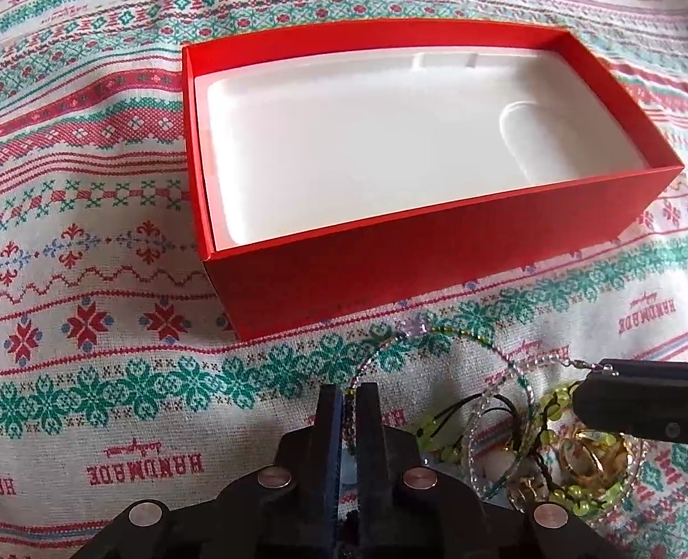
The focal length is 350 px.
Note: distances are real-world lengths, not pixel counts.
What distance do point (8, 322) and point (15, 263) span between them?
0.02 metres

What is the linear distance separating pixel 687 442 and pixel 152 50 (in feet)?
0.91

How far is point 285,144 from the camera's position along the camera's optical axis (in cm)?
13.3

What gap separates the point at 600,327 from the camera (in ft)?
0.48

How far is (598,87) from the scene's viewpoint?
15.2 cm

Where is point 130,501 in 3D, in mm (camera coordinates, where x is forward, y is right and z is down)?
(105, -69, 71)

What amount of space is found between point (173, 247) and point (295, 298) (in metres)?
0.06

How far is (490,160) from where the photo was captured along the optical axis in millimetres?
139

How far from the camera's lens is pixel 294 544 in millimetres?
62

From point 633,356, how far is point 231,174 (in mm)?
174

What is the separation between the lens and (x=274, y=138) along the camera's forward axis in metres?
0.13

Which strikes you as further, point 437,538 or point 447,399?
point 447,399

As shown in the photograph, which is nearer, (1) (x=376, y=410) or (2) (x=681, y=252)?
(1) (x=376, y=410)

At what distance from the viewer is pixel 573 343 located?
0.467 feet

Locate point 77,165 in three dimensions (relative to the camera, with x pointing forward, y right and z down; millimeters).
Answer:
(147, -117, -50)

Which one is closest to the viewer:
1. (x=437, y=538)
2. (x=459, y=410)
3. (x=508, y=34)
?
(x=437, y=538)

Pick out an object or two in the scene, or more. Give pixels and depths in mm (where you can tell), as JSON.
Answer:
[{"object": "cloth", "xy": [46, 298], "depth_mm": 119}, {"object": "open red box", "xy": [444, 254], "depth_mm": 121}, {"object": "beaded ring bracelet", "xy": [444, 348]}]

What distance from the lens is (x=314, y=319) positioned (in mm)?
139
